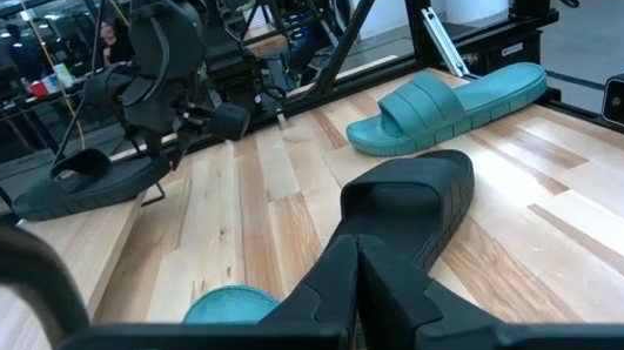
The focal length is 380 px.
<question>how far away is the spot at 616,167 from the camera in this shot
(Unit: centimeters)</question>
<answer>The depth is 33.7 cm.</answer>
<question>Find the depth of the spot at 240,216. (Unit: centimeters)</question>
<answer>Depth: 46.7 cm.</answer>
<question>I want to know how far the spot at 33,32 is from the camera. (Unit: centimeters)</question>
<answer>About 329.1 cm from the camera.</answer>
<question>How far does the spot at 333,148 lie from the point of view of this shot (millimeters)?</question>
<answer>That's 558 mm.</answer>
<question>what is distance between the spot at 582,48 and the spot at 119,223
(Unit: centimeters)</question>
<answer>I'd say 364.0 cm.</answer>
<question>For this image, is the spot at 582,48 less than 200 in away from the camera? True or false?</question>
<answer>True.</answer>
